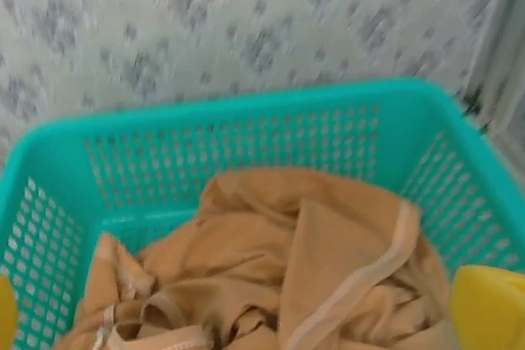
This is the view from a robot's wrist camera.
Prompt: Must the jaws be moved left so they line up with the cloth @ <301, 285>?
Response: No.

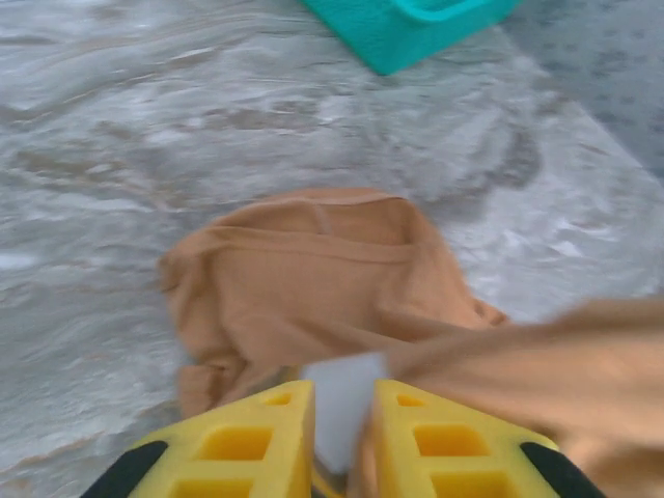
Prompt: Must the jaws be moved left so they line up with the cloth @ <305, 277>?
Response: Yes.

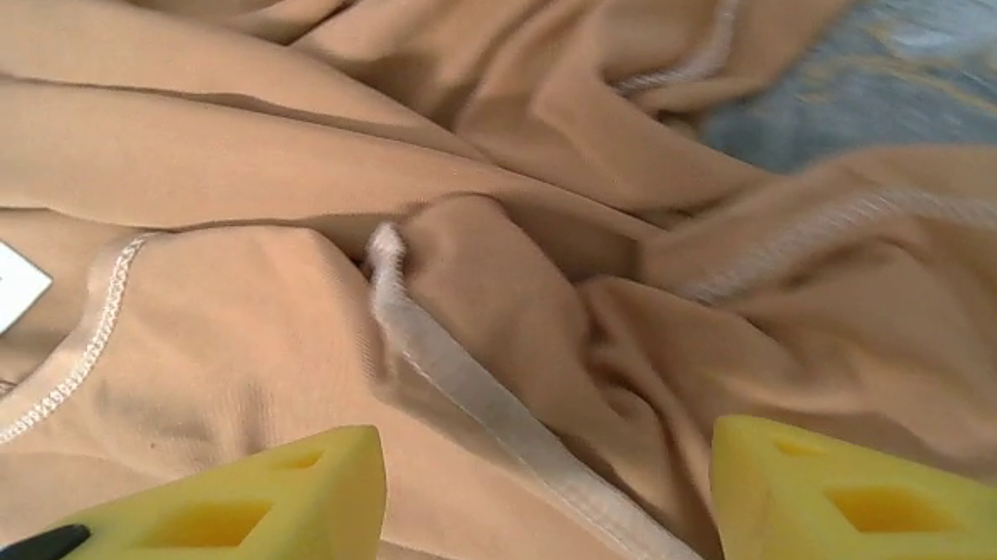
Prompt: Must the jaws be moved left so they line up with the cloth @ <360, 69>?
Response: Yes.

